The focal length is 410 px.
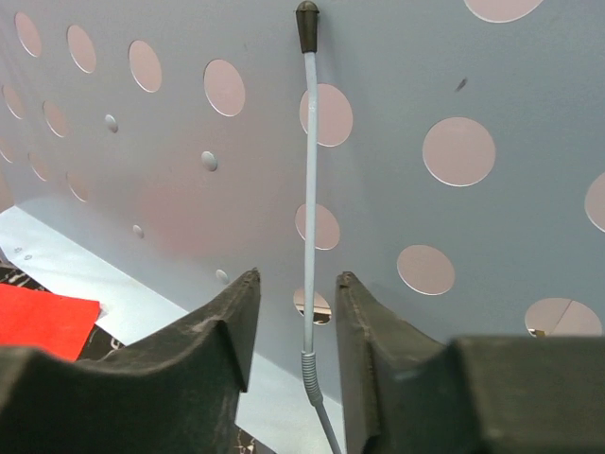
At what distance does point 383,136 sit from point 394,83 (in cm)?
1.6

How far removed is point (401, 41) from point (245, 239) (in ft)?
0.351

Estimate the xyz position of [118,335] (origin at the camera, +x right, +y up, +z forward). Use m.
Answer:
(-0.108, -0.064, 0.242)

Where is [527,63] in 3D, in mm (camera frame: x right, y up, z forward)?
(52, 38, 93)

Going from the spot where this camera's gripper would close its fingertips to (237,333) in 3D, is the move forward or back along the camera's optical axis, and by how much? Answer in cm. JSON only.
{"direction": "back", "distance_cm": 3.9}

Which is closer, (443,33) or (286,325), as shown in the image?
(443,33)

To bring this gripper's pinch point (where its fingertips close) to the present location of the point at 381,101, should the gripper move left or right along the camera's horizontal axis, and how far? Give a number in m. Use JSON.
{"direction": "right", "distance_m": 0.025}

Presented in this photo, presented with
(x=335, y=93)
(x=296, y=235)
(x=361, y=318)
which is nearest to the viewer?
(x=361, y=318)

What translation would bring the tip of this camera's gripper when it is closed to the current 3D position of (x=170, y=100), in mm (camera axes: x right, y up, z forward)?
(-51, 70, 19)

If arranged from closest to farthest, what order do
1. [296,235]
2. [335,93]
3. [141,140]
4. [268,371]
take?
[335,93]
[296,235]
[141,140]
[268,371]

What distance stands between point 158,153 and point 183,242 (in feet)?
0.158

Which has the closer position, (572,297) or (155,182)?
(572,297)

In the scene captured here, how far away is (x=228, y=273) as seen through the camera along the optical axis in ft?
0.670

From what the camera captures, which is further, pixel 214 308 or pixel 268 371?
pixel 268 371

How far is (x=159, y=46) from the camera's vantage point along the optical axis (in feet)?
0.518

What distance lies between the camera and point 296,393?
0.681 feet

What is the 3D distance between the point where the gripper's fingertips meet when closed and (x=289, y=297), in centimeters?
3.8

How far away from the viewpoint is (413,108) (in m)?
0.113

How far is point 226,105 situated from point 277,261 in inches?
2.63

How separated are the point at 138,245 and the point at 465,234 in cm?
19.2

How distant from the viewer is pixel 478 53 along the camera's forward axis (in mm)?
97

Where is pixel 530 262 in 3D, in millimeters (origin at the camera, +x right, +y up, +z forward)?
(65, -10, 114)

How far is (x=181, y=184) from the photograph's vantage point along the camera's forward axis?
0.628ft

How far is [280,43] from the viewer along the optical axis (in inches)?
5.02

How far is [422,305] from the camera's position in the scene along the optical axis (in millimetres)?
143

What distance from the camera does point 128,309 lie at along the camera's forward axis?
0.256m
